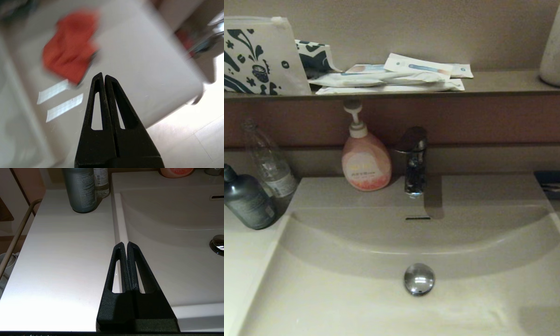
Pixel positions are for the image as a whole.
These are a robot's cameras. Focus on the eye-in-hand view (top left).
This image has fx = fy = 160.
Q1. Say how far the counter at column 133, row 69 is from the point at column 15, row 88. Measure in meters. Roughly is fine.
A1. roughly 0.27 m

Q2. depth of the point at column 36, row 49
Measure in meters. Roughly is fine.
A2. roughly 0.41 m

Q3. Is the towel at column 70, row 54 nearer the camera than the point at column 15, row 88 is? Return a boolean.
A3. false

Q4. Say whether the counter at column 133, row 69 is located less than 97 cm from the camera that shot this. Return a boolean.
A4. true

